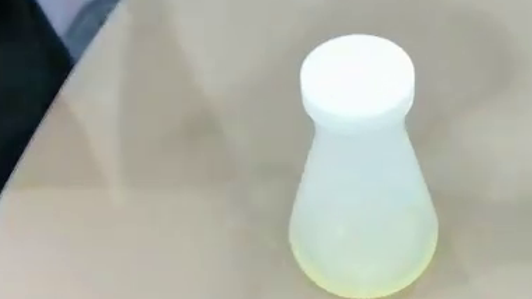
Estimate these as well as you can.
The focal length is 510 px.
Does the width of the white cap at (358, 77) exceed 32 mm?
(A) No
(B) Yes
B
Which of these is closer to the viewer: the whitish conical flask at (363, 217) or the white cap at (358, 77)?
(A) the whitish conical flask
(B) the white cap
B
